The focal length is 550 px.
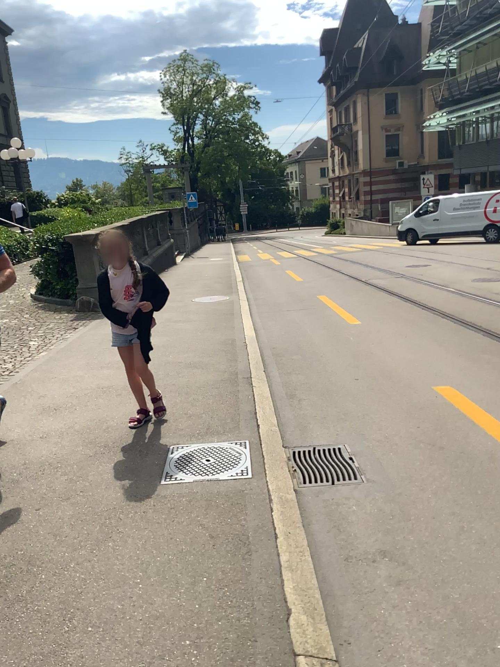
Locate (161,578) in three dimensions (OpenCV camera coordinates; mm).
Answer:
(-355, 1024, 2248)

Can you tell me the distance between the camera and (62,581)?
227 cm

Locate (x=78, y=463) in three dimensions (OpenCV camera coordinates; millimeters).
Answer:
(-1045, 842, 3389)

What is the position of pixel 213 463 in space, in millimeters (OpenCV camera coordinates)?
(-210, 817, 3287)

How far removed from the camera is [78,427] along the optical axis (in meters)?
4.01

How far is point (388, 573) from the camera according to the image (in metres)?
2.32

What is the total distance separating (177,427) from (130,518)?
129 centimetres

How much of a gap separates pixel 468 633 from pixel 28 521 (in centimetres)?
204

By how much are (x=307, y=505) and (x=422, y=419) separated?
1.45 metres

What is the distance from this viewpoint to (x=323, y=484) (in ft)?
10.2

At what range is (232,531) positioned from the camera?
257 cm

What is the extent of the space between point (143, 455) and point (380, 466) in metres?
1.44

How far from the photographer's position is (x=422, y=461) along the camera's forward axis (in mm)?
3314

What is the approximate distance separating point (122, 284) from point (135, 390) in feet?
2.48

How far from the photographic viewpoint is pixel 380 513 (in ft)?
9.12

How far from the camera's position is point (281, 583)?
220cm

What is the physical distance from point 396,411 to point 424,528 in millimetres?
1547

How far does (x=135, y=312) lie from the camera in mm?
3791
